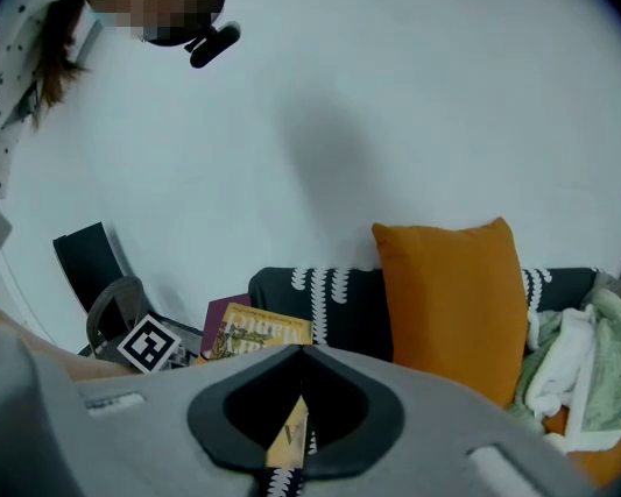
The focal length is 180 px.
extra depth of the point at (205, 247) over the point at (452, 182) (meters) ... 0.30
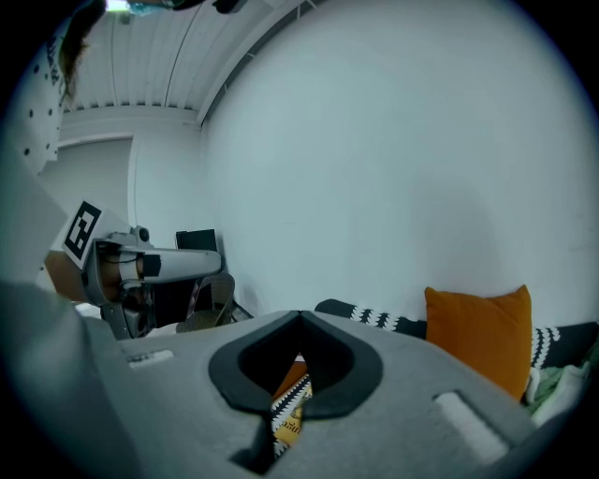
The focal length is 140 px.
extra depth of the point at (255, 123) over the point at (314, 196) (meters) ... 0.20
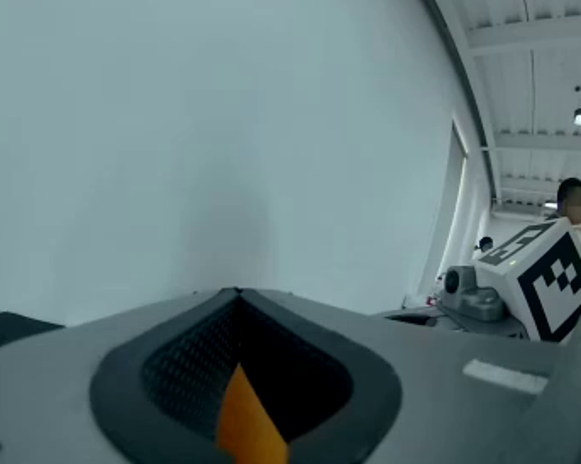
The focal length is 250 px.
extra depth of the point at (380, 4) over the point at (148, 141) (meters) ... 0.47
